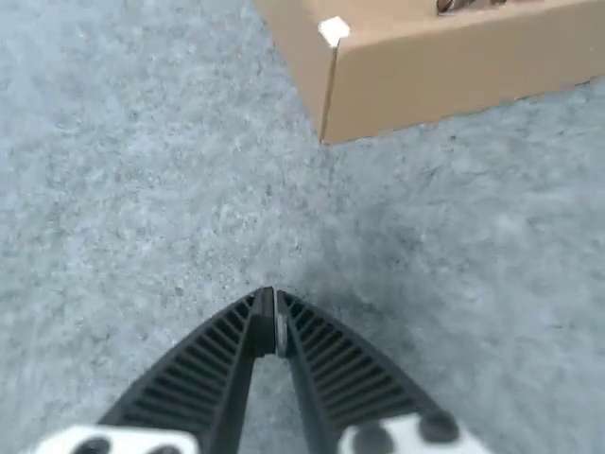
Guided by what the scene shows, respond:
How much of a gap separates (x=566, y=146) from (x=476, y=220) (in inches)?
2.38

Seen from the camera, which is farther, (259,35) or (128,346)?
(259,35)

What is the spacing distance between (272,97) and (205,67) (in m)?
0.028

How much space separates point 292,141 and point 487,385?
11.3cm

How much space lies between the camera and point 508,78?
173mm

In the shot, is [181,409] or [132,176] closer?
[181,409]

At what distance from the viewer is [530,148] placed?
0.185 m

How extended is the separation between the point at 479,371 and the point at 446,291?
0.097 feet

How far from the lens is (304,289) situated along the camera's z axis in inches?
5.99

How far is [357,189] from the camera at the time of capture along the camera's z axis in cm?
16.6

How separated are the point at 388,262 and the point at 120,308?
9.4 centimetres

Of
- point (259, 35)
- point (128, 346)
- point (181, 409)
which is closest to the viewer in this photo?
point (181, 409)

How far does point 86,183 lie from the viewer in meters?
0.147

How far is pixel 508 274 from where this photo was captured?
0.544 ft

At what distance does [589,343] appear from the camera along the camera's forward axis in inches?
6.38

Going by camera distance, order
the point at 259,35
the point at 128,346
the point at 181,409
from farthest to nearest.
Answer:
the point at 259,35, the point at 128,346, the point at 181,409

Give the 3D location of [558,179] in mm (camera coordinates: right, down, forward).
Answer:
(112, -18, 183)

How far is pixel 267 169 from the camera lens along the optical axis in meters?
0.161

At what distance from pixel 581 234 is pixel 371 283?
0.306ft

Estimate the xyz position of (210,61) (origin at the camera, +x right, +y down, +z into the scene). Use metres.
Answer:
(-0.032, -0.063, 0.168)

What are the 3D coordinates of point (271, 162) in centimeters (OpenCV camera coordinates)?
(-0.8, -2.3, 16.2)

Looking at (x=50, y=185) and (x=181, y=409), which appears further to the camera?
(x=50, y=185)

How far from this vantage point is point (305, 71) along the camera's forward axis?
0.512 feet
